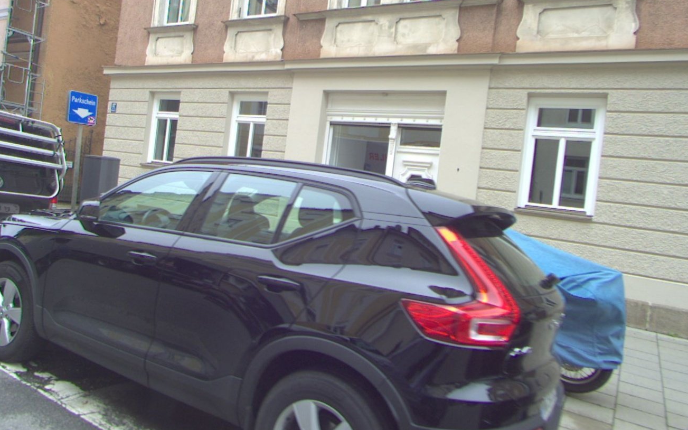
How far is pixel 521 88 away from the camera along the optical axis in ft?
28.2

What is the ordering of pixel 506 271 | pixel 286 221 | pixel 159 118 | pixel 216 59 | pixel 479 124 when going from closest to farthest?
pixel 506 271, pixel 286 221, pixel 479 124, pixel 216 59, pixel 159 118

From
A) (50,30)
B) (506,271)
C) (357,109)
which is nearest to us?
(506,271)

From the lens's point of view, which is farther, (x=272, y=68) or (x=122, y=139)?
(x=122, y=139)

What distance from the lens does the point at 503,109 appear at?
8726 mm

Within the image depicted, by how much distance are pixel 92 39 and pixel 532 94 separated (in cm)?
1385

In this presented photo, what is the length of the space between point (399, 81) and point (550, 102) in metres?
2.54

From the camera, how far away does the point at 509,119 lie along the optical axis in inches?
341

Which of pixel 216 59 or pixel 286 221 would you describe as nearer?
pixel 286 221

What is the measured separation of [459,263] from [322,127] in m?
8.40

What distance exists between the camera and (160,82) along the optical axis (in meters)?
12.5

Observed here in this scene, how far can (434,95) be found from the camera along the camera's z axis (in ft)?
30.9

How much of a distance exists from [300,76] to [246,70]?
4.48ft

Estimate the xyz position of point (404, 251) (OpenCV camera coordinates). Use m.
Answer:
(0.27, 0.16, 2.41)

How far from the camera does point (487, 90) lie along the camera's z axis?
28.8ft

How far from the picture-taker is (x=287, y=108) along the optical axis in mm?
10658

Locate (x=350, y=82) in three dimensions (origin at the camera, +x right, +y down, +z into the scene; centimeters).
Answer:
(11, -244, 995)

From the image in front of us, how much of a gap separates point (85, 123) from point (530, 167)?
6889mm

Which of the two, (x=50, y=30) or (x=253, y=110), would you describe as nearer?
(x=253, y=110)

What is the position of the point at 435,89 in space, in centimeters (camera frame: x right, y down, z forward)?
(158, -213, 920)

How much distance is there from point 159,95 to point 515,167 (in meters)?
8.73

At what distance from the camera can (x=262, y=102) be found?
37.2 ft

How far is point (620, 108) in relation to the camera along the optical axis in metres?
7.97
